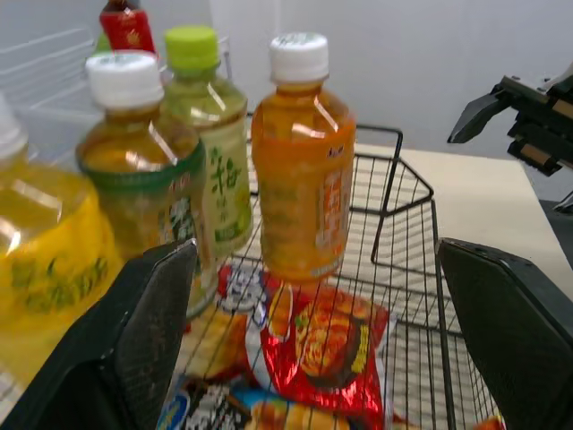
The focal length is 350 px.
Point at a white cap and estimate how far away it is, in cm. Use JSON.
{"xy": [124, 78], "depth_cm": 14.7}
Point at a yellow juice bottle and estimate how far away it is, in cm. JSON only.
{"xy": [303, 129], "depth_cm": 18.8}
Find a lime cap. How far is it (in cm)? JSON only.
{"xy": [192, 45], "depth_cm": 19.2}
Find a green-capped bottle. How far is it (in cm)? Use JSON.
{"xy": [201, 98], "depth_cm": 20.8}
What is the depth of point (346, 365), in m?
0.274
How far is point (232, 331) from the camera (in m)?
0.279
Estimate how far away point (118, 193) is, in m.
0.159
